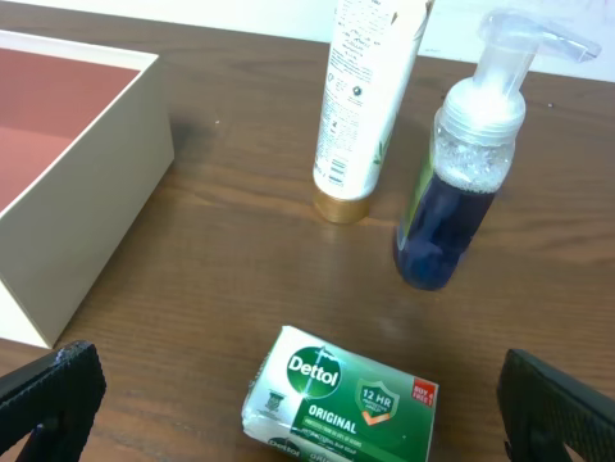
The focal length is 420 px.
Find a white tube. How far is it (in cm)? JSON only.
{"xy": [378, 25], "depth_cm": 22.2}
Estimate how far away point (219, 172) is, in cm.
35.6
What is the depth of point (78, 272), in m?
0.249
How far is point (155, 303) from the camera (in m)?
0.262
